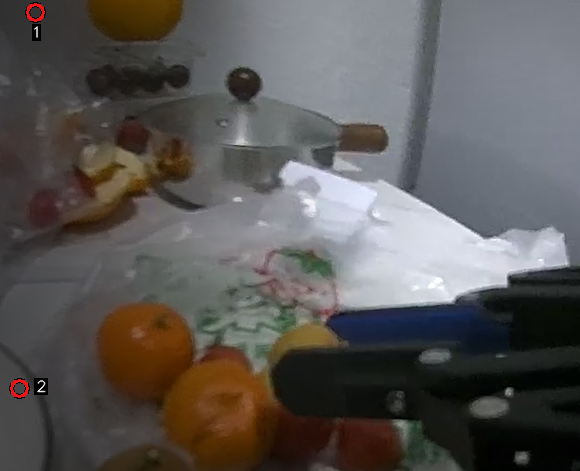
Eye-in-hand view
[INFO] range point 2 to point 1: 51 cm
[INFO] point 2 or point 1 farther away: point 1
